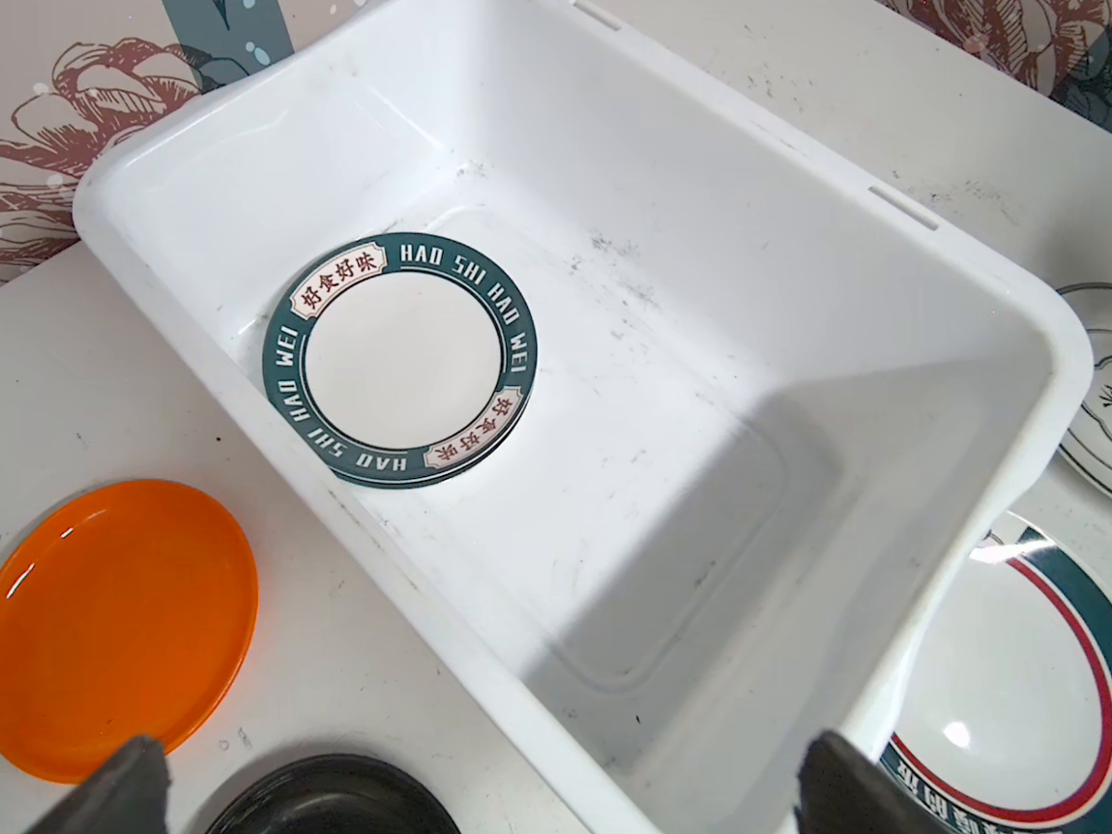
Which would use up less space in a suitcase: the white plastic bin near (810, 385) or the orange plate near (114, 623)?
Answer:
The orange plate
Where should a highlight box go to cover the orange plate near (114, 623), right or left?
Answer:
Left
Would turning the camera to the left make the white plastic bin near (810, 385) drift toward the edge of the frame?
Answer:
Yes
